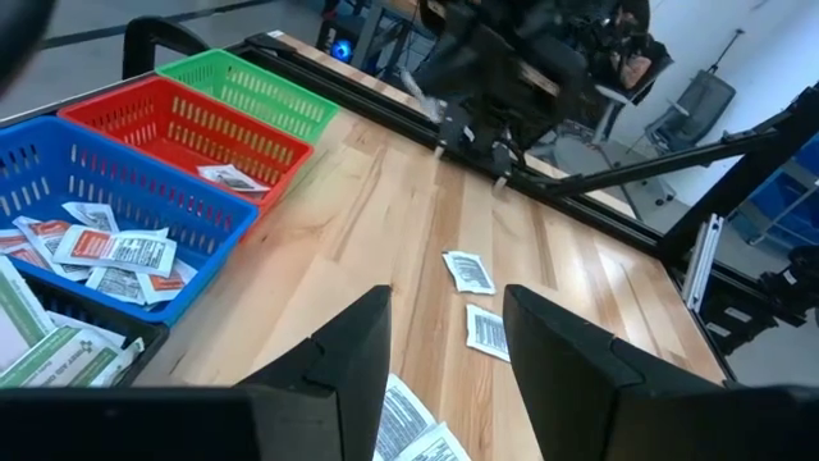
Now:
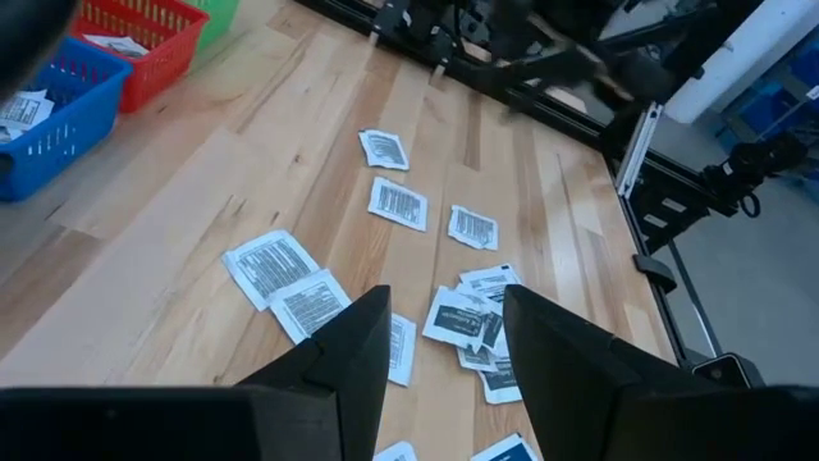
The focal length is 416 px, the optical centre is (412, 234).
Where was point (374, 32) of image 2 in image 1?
[440, 147]
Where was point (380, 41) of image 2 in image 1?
[444, 154]
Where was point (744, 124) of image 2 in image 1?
[756, 210]
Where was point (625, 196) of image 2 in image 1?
[694, 310]
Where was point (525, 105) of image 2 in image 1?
[583, 215]
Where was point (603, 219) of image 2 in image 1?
[682, 339]
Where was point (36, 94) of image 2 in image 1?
[158, 233]
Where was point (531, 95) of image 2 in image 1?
[589, 205]
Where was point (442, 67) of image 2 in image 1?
[504, 179]
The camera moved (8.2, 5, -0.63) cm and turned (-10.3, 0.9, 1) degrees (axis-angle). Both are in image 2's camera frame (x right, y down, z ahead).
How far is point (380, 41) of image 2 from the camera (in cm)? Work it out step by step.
Match in image 1: (444, 154)
Lens distortion: small
With the camera's turn undone = (444, 154) rotated by (10.3, -0.9, -1) degrees = (437, 72)
Parallax in x = 437 - 380 = 57 px
Pixels from centre = 437 - 412 = 25 px
Depth = (focal length * move right - pixels from centre * move ahead) / parallax = (416 * 8.2 - 25 * (-0.63)) / 57 = (3411.2 - (-15.75)) / 57 = 3426.95 / 57 = 60.1 cm
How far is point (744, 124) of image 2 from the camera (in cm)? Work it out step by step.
Match in image 1: (756, 210)
Lens distortion: small
With the camera's turn undone = (756, 210) rotated by (10.3, -0.9, -1) degrees = (753, 128)
Parallax in x = 753 - 744 = 9 px, too small to triangulate
Estimated depth: about 362.3 cm
